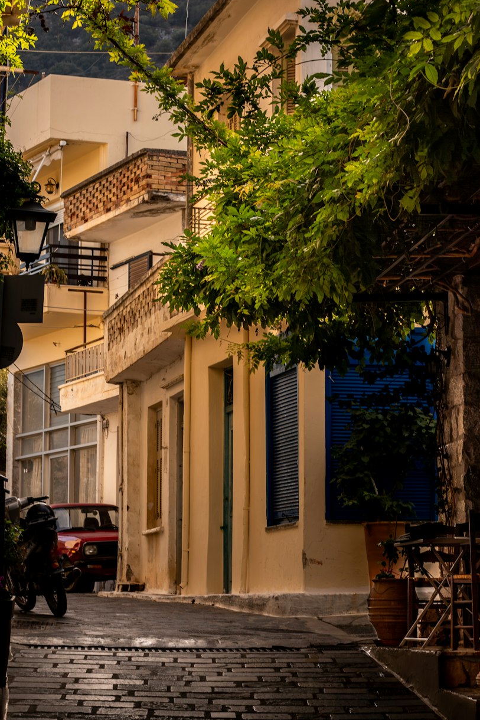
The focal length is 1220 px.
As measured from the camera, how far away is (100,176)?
29.1 meters

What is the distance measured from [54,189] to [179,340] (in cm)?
1671

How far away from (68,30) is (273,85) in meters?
41.3

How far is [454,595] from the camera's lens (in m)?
8.70

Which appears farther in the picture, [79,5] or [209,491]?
[209,491]

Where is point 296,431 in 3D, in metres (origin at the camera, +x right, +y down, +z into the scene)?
(0.68, 0.85, 14.67)

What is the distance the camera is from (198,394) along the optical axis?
742 inches

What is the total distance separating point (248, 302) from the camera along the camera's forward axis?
34.2 feet

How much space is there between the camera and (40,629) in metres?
11.8

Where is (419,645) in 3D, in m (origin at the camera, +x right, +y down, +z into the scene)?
(1.41, 2.24, 9.64)

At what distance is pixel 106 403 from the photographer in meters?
29.6

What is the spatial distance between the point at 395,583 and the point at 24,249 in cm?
436

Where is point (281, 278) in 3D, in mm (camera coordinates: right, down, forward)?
(315, -624, 9294)

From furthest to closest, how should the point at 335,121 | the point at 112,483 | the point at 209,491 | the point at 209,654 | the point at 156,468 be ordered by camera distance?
the point at 112,483, the point at 156,468, the point at 209,491, the point at 209,654, the point at 335,121

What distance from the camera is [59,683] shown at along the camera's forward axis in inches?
347

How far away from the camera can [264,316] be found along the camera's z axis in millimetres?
10627

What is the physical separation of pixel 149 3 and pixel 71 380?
22.1 metres

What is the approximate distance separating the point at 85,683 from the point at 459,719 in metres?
2.68

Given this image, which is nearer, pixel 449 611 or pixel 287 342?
pixel 449 611

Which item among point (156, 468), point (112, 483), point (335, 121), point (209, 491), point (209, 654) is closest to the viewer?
point (335, 121)

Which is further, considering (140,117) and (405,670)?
(140,117)

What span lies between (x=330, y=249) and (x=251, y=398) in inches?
319

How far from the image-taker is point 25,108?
3426 cm
